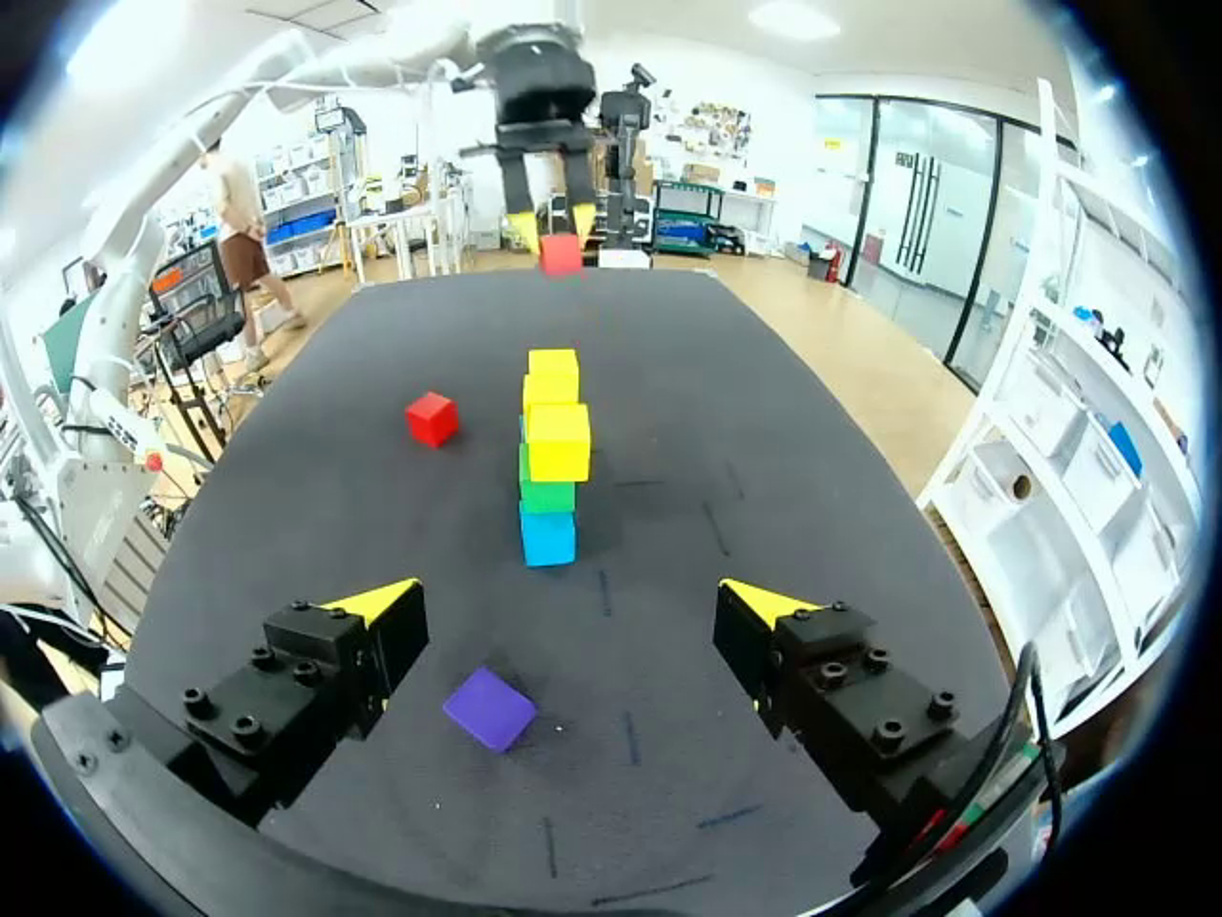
Query: Treating the image as a 2D array with row 0 at the bottom, is the yellow cube at (558, 428) in a higher-numbered row than the purple cube at (485, 705)? Answer in JSON.
Result: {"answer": "yes"}
Query: Does the yellow cube at (558, 428) fail to be nearer the lens than the small red cube at (430, 415)? Answer in JSON.
Result: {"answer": "no"}
